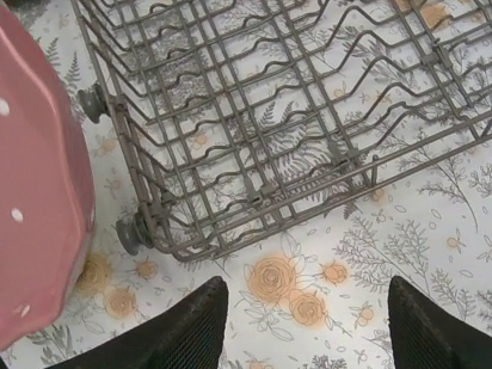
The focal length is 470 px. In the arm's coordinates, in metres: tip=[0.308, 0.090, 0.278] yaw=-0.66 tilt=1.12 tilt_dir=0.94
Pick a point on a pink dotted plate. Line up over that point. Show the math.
Pink dotted plate: at (12, 197)
Spot straight below the gripper: (335, 324)
Gap right in the image ≈ -0.144 m
Gap up in the image ≈ 0.048 m
Image right, in the arm's axes = (cos(yaw), sin(yaw)) = (cos(-0.66), sin(-0.66)) = (0.790, -0.613)
Image up, in the arm's axes = (-sin(yaw), cos(yaw)) = (0.613, 0.790)
Move = gap right × image right + gap up × image up = -0.144 × (0.790, -0.613) + 0.048 × (0.613, 0.790) = (-0.084, 0.126) m
New position = tip + move = (0.308, 0.090) + (-0.084, 0.126) = (0.224, 0.216) m
Distance to move = √((-0.084)² + 0.126²) = 0.151 m
Lined up to begin with (within 0.02 m)? 0.151 ≥ 0.02, so no
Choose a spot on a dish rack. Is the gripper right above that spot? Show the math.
Dish rack: at (288, 74)
Spot straight below the gripper: (335, 324)
Gap right in the image ≈ -0.042 m
Gap up in the image ≈ 0.238 m
Image right, in the arm's axes = (cos(yaw), sin(yaw)) = (cos(-0.66), sin(-0.66)) = (0.790, -0.613)
Image up, in the arm's axes = (-sin(yaw), cos(yaw)) = (0.613, 0.790)
Move = gap right × image right + gap up × image up = -0.042 × (0.790, -0.613) + 0.238 × (0.613, 0.790) = (0.113, 0.214) m
New position = tip + move = (0.308, 0.090) + (0.113, 0.214) = (0.421, 0.304) m
Distance to move = √(0.113² + 0.214²) = 0.242 m
Lined up (within 0.02 m)? 0.242 ≥ 0.02, so no
